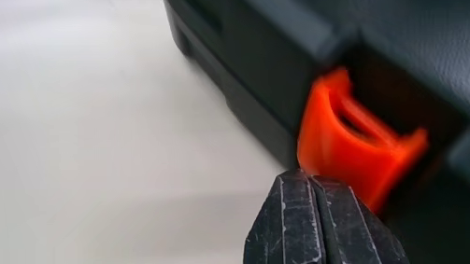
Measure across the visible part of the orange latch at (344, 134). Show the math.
True size ~ 3.0 cm
Edges: (306, 105), (403, 179)
Size in pixels = sqrt((403 - 306)**2 + (179 - 105)**2) = 122 px
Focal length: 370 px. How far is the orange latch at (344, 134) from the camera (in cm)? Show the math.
Distance = focal length * true size / size in pixels = 370 * 3.0 / 122 = 9.1 cm
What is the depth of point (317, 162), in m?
0.096
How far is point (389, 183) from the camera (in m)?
0.085
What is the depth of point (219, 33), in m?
0.119
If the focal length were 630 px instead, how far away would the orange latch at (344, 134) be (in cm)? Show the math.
Distance = focal length * true size / size in pixels = 630 * 3.0 / 122 = 15.5 cm
